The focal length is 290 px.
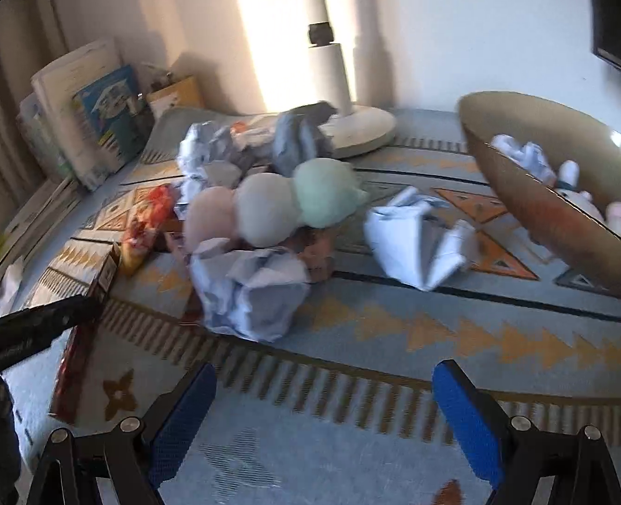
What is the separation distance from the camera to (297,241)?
17.3 centimetres

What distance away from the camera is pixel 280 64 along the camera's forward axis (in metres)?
0.373

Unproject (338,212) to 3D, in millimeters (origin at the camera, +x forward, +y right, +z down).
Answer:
(163, 16, -23)

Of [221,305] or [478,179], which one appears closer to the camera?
[221,305]

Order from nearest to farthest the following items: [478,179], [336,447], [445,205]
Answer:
1. [336,447]
2. [445,205]
3. [478,179]

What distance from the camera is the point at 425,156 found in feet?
0.858

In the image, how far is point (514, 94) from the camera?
0.664 feet

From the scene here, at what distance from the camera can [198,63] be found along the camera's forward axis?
410 mm

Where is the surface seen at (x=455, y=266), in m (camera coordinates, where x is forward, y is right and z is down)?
(0.131, 0.073, 0.006)

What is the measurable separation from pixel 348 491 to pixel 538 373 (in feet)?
0.365

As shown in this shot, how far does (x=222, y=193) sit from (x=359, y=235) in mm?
96

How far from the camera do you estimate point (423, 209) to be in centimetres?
13.9

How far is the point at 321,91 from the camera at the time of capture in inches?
12.17

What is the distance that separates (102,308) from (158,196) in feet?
0.364

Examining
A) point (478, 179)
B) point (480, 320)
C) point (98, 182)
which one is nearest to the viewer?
point (480, 320)

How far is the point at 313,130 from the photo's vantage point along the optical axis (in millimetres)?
215

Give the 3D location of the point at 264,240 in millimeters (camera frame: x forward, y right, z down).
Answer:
(162, -26, -7)

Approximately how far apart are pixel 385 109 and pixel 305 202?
292mm

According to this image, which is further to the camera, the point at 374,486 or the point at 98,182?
the point at 98,182

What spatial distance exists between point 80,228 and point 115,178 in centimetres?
15.7

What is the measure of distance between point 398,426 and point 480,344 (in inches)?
2.40

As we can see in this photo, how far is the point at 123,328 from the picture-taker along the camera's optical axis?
182 mm

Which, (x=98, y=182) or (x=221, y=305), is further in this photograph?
(x=98, y=182)
